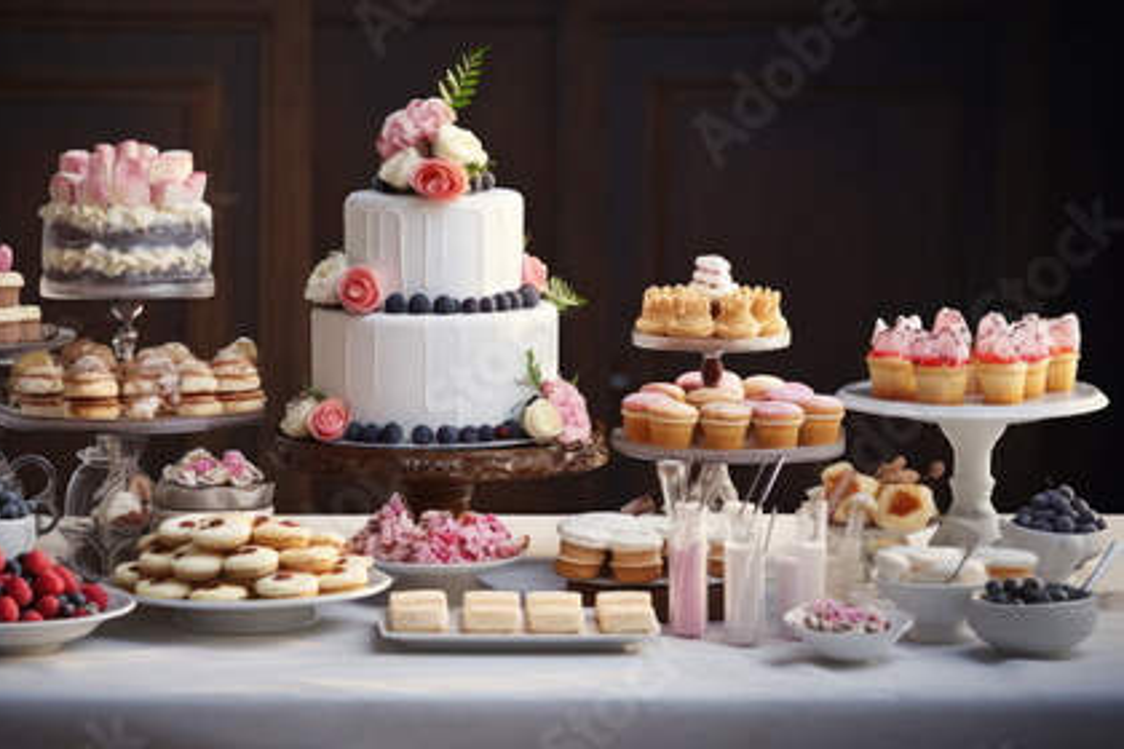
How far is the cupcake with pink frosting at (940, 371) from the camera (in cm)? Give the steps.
Edges: (943, 329), (943, 405)
True size ≈ 14.5 cm
Apparent size = 405 − 329 = 76 px
Focal length ≈ 2000 px
Depth = focal length × true size / apparent size = 2000 × 14.5 / 76 = 381.6 cm
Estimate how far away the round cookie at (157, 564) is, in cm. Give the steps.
Edges: (137, 559), (174, 559)
True size ≈ 6.4 cm
Apparent size = 174 − 137 = 37 px
Depth = focal length × true size / apparent size = 2000 × 6.4 / 37 = 345.9 cm
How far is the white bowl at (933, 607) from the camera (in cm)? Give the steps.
Edges: (876, 584), (978, 589)
True size ≈ 17.2 cm
Apparent size = √((978 − 876)² + (589 − 584)²) = 102 px
Depth = focal length × true size / apparent size = 2000 × 17.2 / 102 = 337.3 cm
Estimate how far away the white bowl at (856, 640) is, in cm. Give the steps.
Edges: (784, 623), (913, 623)
True size ≈ 20.8 cm
Apparent size = 913 − 784 = 129 px
Depth = focal length × true size / apparent size = 2000 × 20.8 / 129 = 322.5 cm
